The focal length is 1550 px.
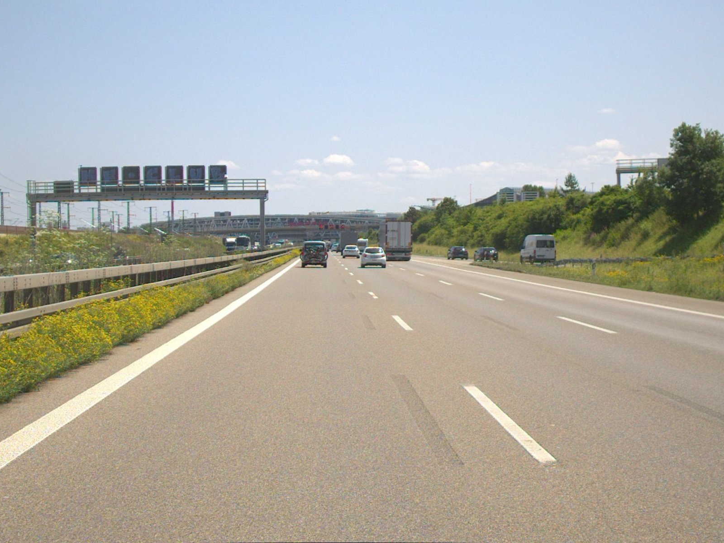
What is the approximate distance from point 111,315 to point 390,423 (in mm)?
8776

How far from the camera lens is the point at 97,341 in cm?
1898

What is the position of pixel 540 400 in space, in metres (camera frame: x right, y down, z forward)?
(1.77, 1.27, 15.40)

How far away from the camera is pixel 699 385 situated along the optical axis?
17.3 m

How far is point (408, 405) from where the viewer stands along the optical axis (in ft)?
48.7

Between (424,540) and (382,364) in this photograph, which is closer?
(424,540)

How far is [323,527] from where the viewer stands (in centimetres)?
839

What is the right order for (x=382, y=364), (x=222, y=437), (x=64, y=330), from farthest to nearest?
(x=382, y=364) > (x=64, y=330) > (x=222, y=437)

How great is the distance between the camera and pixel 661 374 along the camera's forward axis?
18.8m

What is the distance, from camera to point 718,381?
707 inches

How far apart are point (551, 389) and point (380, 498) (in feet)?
25.0

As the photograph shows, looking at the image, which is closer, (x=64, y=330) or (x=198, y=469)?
(x=198, y=469)

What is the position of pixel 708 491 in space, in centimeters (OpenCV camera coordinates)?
(219, 138, 983)

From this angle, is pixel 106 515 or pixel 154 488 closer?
pixel 106 515

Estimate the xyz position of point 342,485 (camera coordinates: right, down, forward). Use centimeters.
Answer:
(-12, 135, 986)

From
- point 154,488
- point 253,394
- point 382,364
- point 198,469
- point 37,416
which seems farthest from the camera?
point 382,364

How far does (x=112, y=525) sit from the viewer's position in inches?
330

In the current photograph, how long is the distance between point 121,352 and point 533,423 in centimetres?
880

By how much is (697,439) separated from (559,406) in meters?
2.68

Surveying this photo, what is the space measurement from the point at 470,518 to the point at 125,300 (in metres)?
16.0

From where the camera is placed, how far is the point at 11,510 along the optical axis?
8.82 metres

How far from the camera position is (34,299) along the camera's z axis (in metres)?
21.7

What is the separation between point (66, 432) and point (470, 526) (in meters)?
5.09
